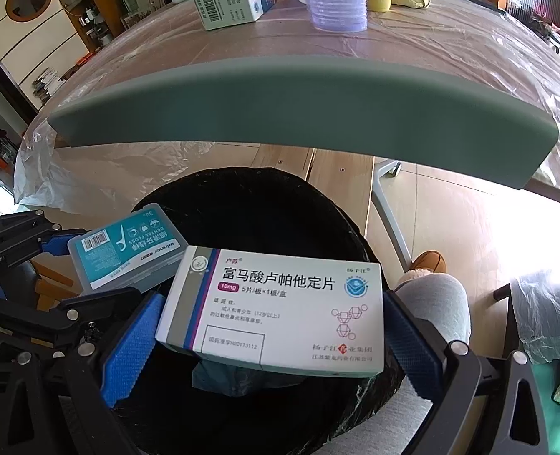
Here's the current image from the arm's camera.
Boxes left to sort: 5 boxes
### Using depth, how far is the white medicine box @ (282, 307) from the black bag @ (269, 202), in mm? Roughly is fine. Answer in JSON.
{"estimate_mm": 117}

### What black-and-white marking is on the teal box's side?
Barcode

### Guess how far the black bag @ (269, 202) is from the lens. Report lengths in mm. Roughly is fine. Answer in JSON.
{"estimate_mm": 205}

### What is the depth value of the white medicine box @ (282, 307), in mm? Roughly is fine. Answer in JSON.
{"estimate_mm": 100}

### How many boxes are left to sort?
There are 5 boxes left to sort.

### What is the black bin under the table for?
Holding trash

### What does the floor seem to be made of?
The floor seems to be made of wood or wood-look planks.

